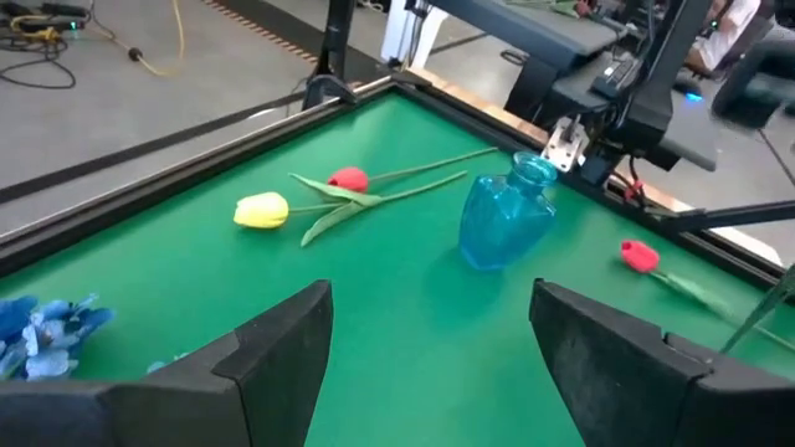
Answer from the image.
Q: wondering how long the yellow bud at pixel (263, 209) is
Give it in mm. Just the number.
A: 47
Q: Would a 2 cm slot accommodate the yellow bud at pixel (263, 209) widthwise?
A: No
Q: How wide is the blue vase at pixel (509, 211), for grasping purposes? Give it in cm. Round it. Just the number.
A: 9
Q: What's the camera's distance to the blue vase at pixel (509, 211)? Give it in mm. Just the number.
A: 377
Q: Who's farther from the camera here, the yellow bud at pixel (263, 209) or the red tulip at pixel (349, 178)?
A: red tulip
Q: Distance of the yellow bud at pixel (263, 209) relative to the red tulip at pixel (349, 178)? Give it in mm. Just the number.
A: 112
